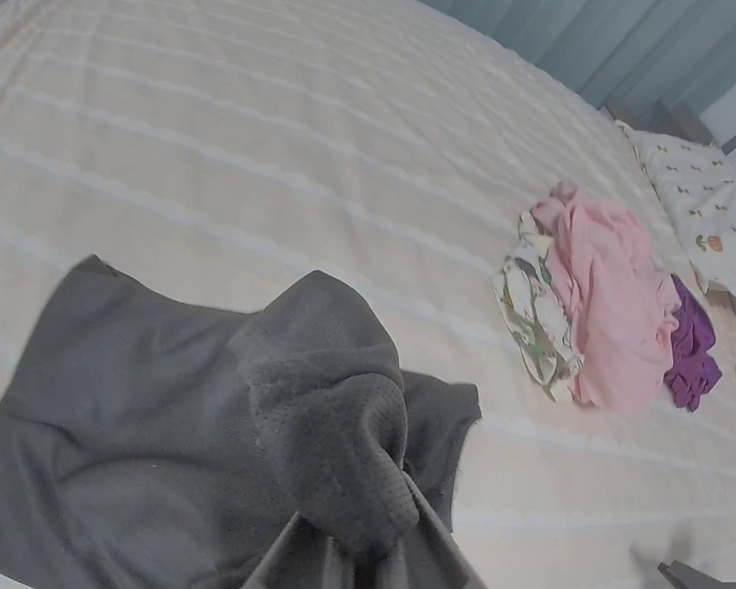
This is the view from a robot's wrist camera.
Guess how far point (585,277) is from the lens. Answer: It's 28.8 cm away.
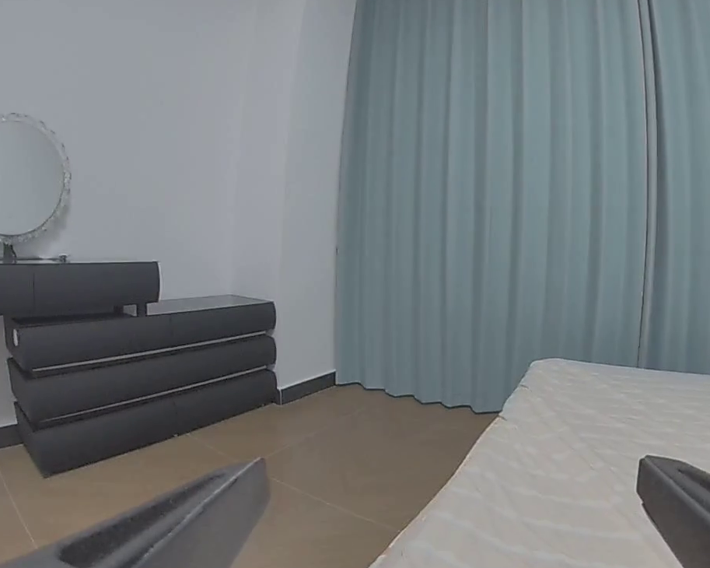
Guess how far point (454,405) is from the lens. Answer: It's 205.9 cm away.
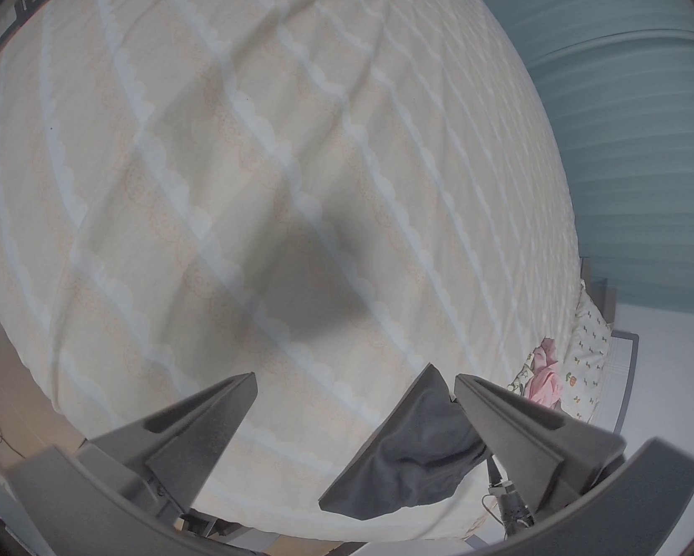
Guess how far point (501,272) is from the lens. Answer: It's 31.1 cm away.
